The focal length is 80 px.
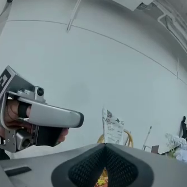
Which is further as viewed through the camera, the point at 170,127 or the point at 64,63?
the point at 170,127

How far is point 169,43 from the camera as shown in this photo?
4.328ft

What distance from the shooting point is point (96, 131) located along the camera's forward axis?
0.829 m

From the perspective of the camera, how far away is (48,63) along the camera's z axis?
0.727 meters

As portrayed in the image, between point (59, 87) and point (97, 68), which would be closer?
point (59, 87)

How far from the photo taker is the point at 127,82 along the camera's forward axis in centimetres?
94.8

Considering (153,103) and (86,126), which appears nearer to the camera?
(86,126)

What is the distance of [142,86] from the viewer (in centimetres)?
101.1

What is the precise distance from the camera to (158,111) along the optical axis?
110.9 centimetres

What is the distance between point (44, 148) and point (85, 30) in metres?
1.294

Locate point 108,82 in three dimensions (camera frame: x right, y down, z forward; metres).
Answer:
(0.159, -0.121, 0.882)

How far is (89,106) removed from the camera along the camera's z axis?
2.676 ft

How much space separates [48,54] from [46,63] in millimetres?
95

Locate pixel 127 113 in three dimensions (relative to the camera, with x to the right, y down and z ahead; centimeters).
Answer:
(40.2, 23.5, 93.8)

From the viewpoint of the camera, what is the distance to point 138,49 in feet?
3.345

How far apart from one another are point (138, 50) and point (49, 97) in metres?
1.227

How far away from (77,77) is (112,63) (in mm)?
412
